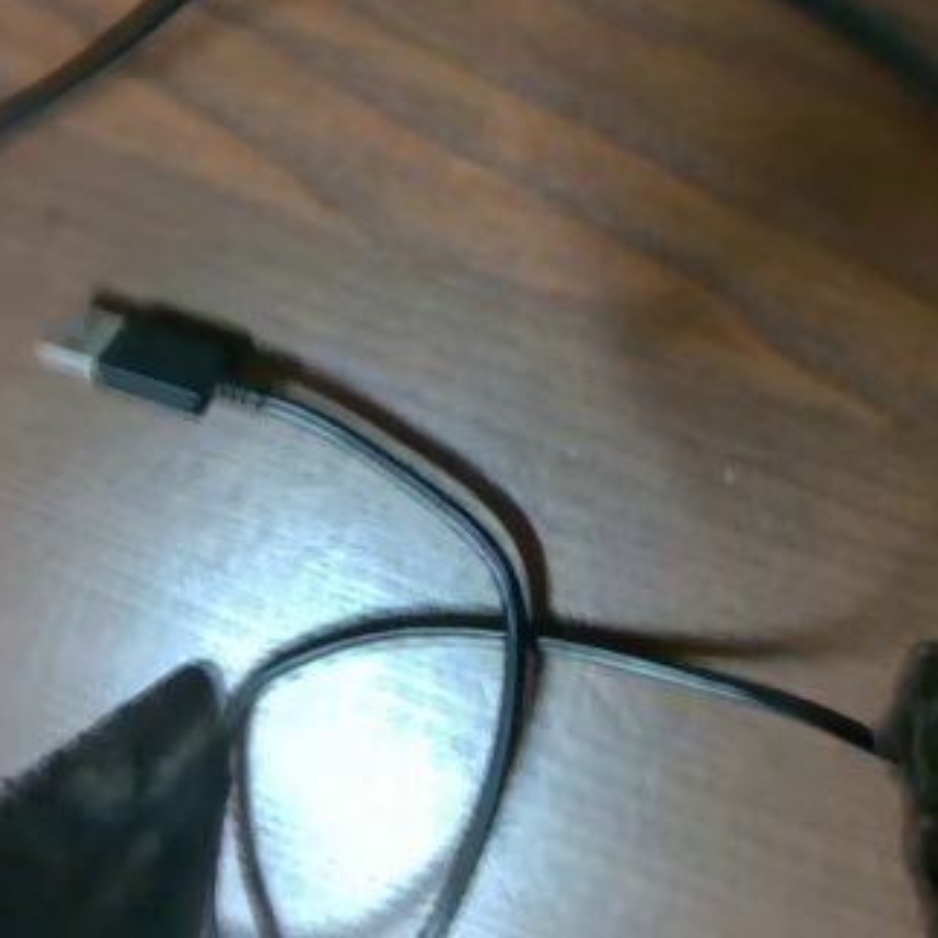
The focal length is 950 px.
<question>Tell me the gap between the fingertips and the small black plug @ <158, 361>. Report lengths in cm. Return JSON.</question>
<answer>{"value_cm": 12.2}</answer>
